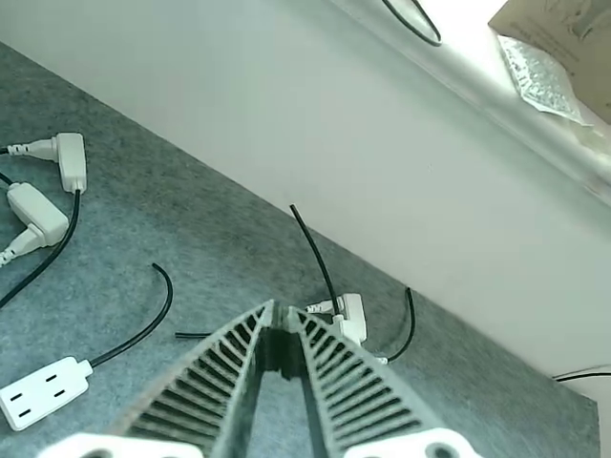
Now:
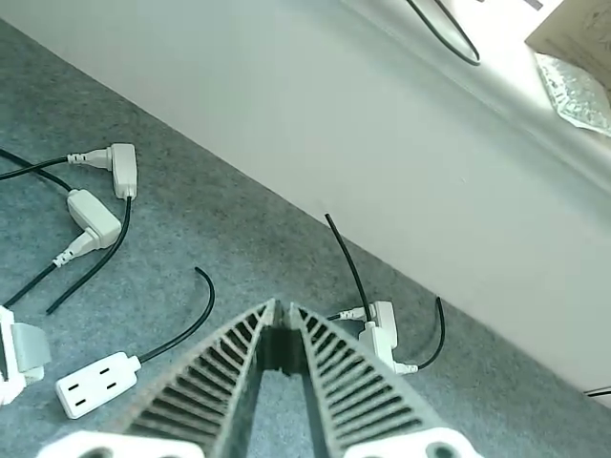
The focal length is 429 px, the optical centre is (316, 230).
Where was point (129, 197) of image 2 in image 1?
[77, 191]
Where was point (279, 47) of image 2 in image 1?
[235, 28]
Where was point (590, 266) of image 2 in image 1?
[556, 253]
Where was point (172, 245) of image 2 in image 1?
[126, 241]
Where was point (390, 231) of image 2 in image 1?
[358, 222]
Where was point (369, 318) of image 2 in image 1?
[337, 311]
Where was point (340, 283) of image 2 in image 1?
[307, 277]
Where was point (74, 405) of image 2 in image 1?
[18, 417]
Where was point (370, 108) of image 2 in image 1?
[333, 93]
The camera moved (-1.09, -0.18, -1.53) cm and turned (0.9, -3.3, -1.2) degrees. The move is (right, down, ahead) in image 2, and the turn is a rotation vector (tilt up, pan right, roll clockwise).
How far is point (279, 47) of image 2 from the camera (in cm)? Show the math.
Match in image 1: (235, 28)
Lens distortion: small
Corrected for the turn = (235, 28) rotated by (-0.9, 3.3, 1.2) degrees = (265, 37)
Disparity in x = 265 - 279 = -14 px
Pixels from centre = 265 - 316 = -51 px
Depth = (focal length * move right - pixels from centre * move ahead) / disparity = (429 * (-1.09) - (-51) * (-1.53)) / (-14) = (-467.61 - 78.03) / (-14) = -545.64 / (-14) = 39.0 cm
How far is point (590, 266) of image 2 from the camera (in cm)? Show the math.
Match in image 1: (556, 253)
Lens distortion: small
Corrected for the turn = (556, 253) rotated by (-0.9, 3.3, 1.2) degrees = (589, 266)
Disparity in x = 589 - 590 = -1 px, too small to triangulate
Estimated depth ≈ 43.0 cm
